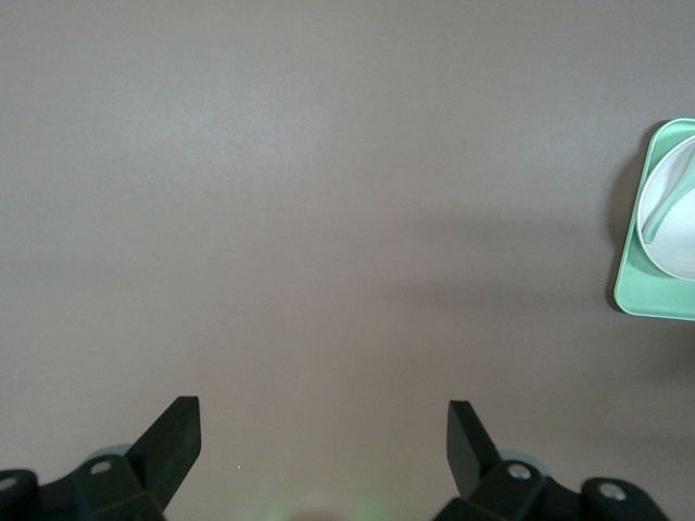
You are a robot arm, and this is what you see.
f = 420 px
In this image, the depth of the spot at pixel (245, 294) is roughly 60.5 centimeters.
From the lens, the spot at pixel (677, 408) is about 62.3 centimeters away.
The plate at (675, 221) and the tray at (641, 288) sit about 9.7 centimeters from each other.
